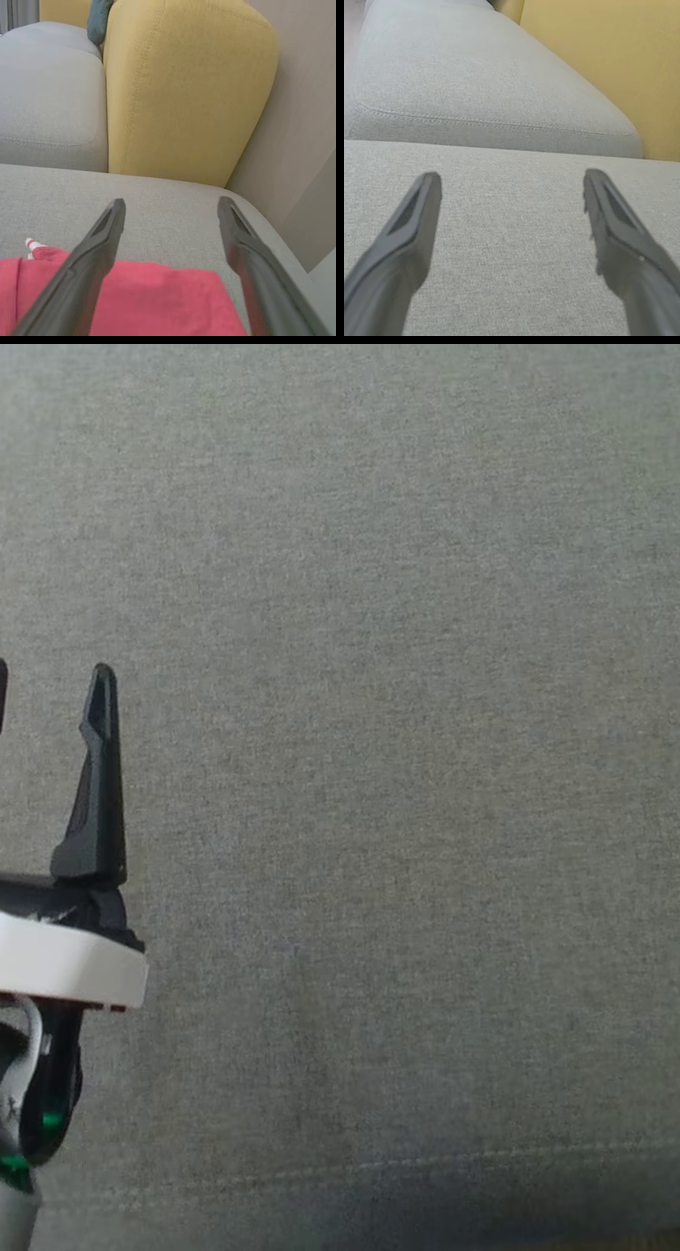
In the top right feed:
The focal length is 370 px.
[INFO] less depth (the spot at [488, 25] vs the spot at [601, 142]): the spot at [601, 142]
[INFO] less depth (the spot at [672, 84] vs the spot at [385, 157]): the spot at [385, 157]
[INFO] less depth (the spot at [495, 327] vs the spot at [499, 110]): the spot at [495, 327]
[INFO] spatial distance the spot at [601, 142] to the spot at [672, 84]: 191 mm
[INFO] d(the spot at [511, 6], the spot at [495, 327]): 1641 mm
[INFO] range to the spot at [511, 6]: 1632 mm
